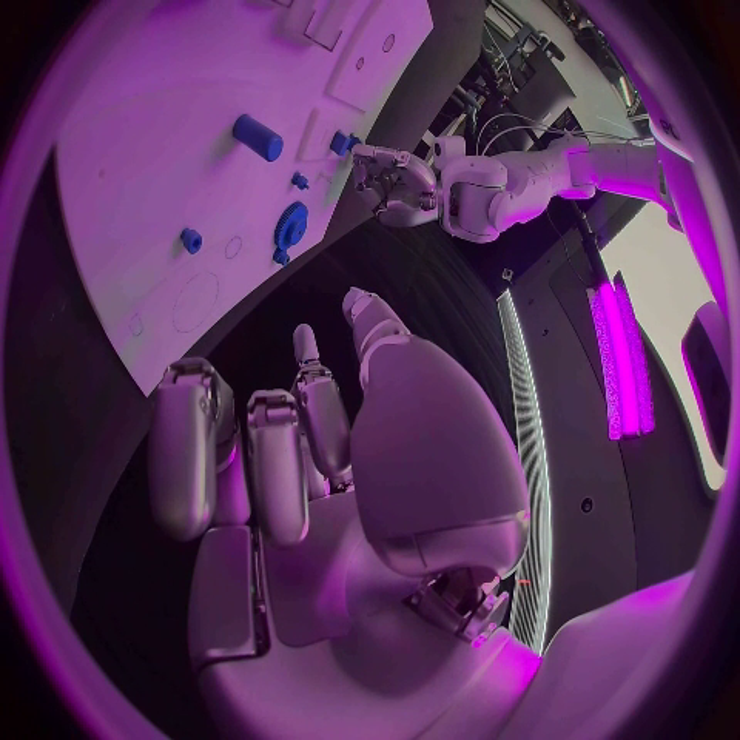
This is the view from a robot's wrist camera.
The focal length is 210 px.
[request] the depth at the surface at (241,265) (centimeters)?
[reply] approx. 21.4 cm
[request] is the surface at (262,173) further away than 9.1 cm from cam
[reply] yes
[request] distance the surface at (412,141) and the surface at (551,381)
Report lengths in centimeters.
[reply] approx. 167.0 cm
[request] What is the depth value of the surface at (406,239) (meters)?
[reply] approx. 1.549 m
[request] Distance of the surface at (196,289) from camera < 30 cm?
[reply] yes
